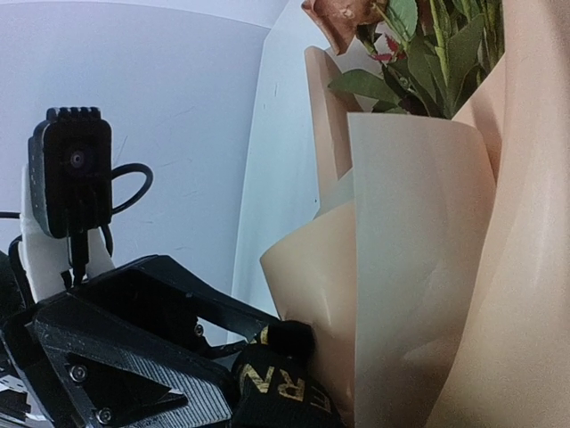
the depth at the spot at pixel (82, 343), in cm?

About 8 centimetres.

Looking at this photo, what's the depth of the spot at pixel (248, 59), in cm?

About 63 centimetres.

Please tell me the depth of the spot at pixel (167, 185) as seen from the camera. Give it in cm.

About 58 centimetres.

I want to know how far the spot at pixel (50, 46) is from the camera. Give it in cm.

About 48 centimetres.

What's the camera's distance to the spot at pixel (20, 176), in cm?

About 47 centimetres.

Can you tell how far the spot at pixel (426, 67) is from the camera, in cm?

About 10 centimetres.

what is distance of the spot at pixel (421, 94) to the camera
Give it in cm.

About 11 centimetres.

